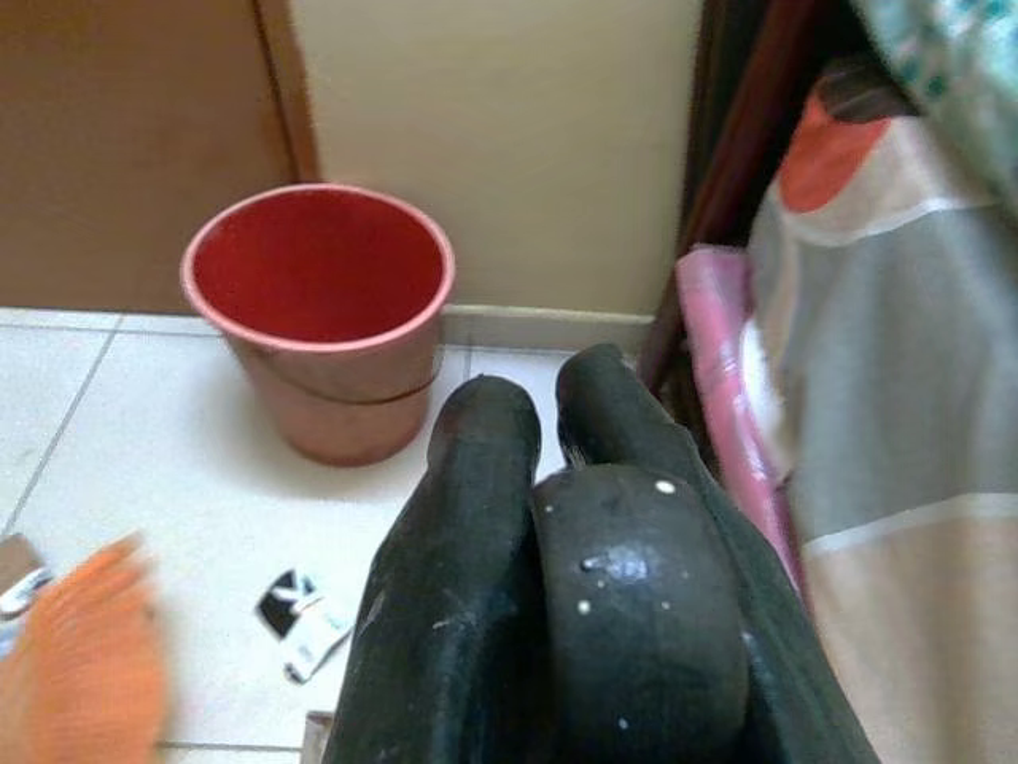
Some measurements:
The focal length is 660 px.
The distance between the camera and the bucket at (323, 279) comes out to 34.3 inches.
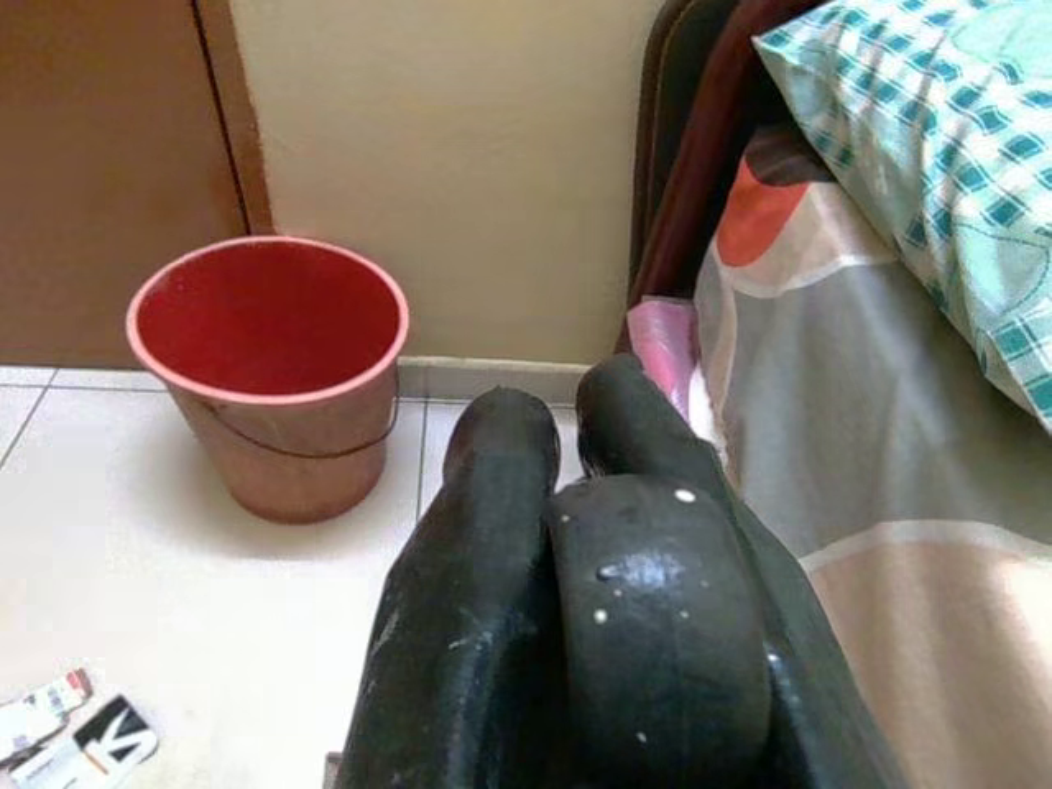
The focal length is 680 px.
The distance between the camera and the bucket at (272, 336) comes out to 34.8 inches.
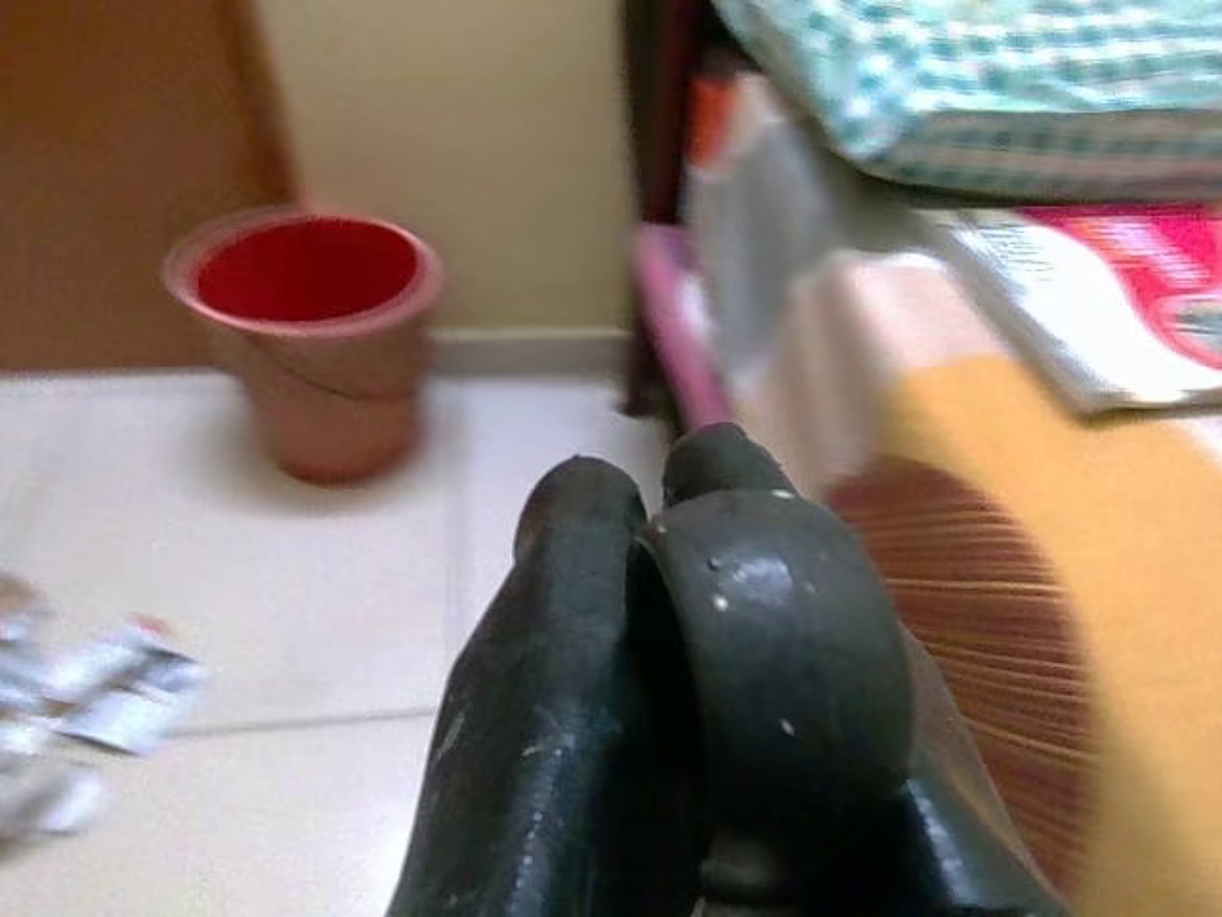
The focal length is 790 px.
The distance between the camera and the bucket at (260, 281) comes out to 40.3 inches.
